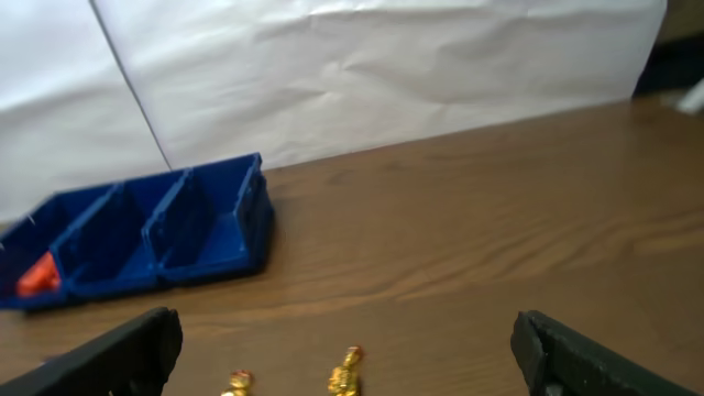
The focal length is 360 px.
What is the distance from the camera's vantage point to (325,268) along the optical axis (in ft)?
1.248

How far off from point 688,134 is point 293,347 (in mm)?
567

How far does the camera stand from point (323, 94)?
548mm

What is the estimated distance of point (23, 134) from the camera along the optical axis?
56.3 centimetres

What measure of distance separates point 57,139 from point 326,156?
16.74 inches

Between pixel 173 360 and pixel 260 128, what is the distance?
1.683ft

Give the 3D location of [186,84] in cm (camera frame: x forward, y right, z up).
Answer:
(53.1, -24.2, 17.4)

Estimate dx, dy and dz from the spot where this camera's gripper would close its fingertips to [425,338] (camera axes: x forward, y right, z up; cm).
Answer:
(18.9, 6.0, -7.9)

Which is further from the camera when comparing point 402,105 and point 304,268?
point 402,105

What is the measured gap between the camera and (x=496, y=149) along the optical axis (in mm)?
538

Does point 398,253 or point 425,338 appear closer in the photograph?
point 425,338

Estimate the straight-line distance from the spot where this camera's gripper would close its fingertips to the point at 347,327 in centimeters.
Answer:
22.6

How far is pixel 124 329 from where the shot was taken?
0.261 feet

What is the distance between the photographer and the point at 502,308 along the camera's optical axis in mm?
300

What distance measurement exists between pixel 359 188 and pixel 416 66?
20.2 centimetres

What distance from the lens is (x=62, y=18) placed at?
48.1cm

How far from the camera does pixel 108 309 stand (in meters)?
0.386

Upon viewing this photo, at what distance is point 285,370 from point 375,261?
5.48 inches

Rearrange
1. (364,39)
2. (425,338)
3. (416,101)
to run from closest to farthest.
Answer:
(425,338) → (364,39) → (416,101)

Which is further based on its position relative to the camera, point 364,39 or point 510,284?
point 364,39

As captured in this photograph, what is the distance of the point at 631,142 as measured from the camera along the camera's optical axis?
48.5cm

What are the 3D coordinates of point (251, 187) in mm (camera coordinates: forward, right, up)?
(410, -112, 16)

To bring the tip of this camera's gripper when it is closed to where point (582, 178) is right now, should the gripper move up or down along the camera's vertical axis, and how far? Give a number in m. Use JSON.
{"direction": "up", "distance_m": 0.058}

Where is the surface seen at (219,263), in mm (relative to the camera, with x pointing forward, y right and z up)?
(372, -135, -64)

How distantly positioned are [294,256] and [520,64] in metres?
0.447

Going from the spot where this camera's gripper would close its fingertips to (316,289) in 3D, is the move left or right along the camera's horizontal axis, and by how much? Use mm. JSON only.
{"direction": "left", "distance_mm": 34}

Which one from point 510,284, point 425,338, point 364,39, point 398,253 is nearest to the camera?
point 425,338
